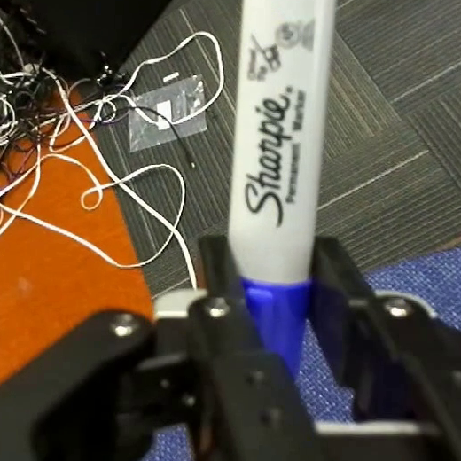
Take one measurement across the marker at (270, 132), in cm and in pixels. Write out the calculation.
Physical span ≈ 2.1 cm
Edges: (234, 130), (324, 137)
Span in the image = √((324 − 234)² + (137 − 130)²) = 90 px
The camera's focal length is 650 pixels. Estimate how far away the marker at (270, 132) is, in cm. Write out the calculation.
Distance = focal length × physical span ÷ span in the image = 650 × 2.1 ÷ 90 = 15.2 cm
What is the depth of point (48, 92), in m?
1.598
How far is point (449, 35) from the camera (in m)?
1.223
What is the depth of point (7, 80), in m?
1.618
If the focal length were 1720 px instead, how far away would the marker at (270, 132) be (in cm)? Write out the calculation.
Distance = focal length × physical span ÷ span in the image = 1720 × 2.1 ÷ 90 = 40.1 cm
